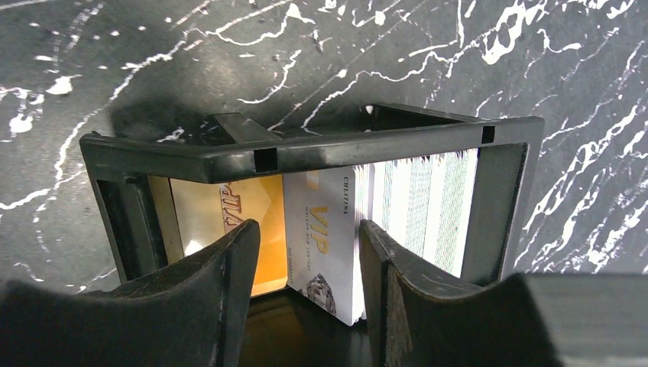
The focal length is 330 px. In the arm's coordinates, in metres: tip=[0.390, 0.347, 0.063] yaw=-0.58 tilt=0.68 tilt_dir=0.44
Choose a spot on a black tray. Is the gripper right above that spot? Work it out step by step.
Black tray: pixel (306, 149)
Where the gripper would land: (289, 207)
Error right in the picture ~ -0.010 m, after correcting for the viewing angle (in raw pixels, the point is right of the landing spot)
Error up in the picture ~ 0.040 m
Picture right, in the arm's axes = (cos(yaw), sin(yaw)) = (cos(-0.58), sin(-0.58)) = (0.836, -0.548)
Picture up, in the arm's axes = (-sin(yaw), cos(yaw)) = (0.548, 0.836)
Move = error right * picture right + error up * picture up = -0.010 * (0.836, -0.548) + 0.040 * (0.548, 0.836) = (0.014, 0.039) m
Target = tip + move = (0.390, 0.347) + (0.014, 0.039) = (0.404, 0.386) m
Distance to move = sqrt(0.014**2 + 0.039**2) = 0.041 m
Lined up (within 0.02 m)? 0.041 >= 0.02, so no
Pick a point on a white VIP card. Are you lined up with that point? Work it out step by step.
White VIP card: pixel (324, 230)
Where the gripper would land: (289, 207)
Error right in the picture ~ 0.012 m
Error up in the picture ~ -0.008 m
Picture right, in the arm's axes = (cos(yaw), sin(yaw)) = (cos(-0.58), sin(-0.58)) = (0.836, -0.548)
Picture up, in the arm's axes = (-sin(yaw), cos(yaw)) = (0.548, 0.836)
Move = error right * picture right + error up * picture up = 0.012 * (0.836, -0.548) + (-0.008) * (0.548, 0.836) = (0.006, -0.013) m
Target = tip + move = (0.390, 0.347) + (0.006, -0.013) = (0.396, 0.334) m
Distance to move = sqrt(0.006**2 + (-0.013)**2) = 0.014 m
Lined up (within 0.02 m)? 0.014 < 0.02, so yes
